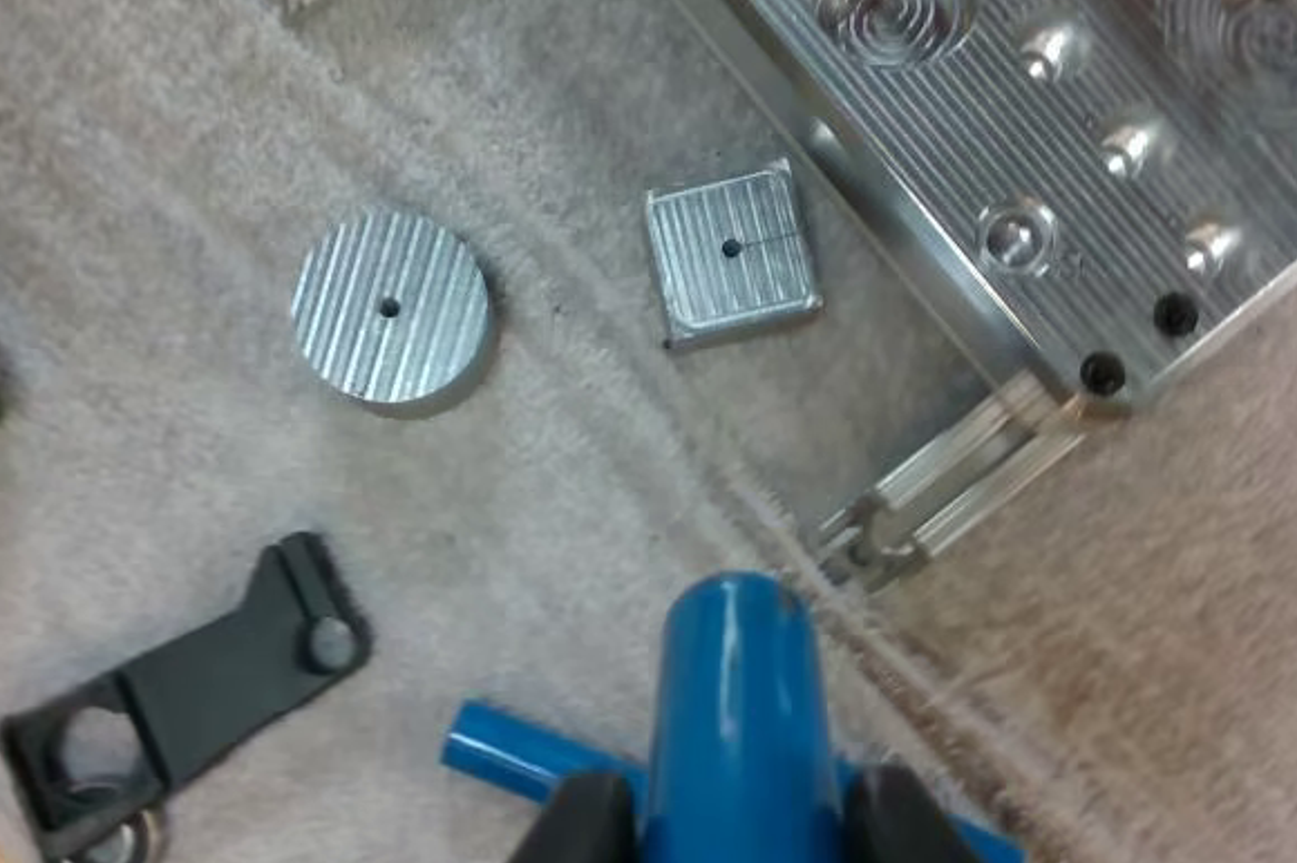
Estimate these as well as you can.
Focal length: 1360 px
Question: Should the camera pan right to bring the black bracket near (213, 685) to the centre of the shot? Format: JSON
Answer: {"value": "no"}

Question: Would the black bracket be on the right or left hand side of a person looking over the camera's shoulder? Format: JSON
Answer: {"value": "left"}

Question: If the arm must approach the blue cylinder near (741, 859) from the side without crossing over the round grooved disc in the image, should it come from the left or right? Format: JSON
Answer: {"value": "right"}

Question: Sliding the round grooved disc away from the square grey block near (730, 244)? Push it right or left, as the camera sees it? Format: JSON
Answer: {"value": "left"}

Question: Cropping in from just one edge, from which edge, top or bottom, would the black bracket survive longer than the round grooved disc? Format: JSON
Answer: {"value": "top"}

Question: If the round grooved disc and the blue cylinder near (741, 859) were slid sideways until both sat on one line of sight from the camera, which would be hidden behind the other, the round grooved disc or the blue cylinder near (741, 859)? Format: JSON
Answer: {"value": "the round grooved disc"}

